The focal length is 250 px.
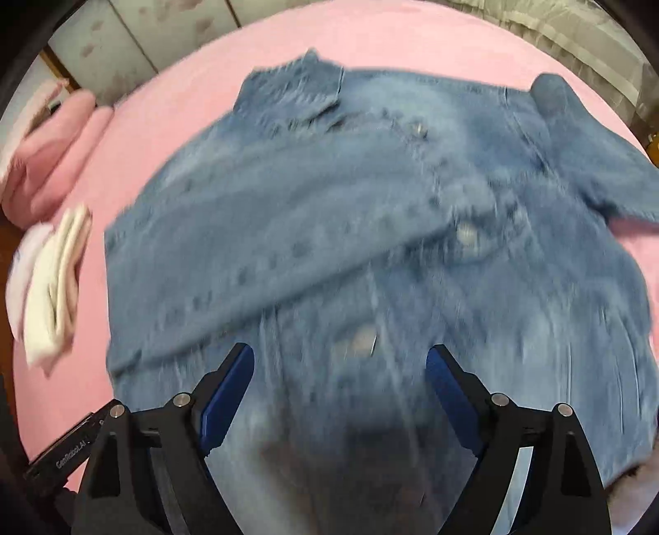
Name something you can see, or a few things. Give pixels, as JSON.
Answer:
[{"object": "motion-blurred denim jacket", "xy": [371, 230]}]

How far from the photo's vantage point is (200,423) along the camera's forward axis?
0.063 meters

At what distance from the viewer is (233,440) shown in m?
0.178

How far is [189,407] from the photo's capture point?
67 millimetres

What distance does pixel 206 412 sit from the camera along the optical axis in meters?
0.066

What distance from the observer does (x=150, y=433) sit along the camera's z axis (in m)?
0.054
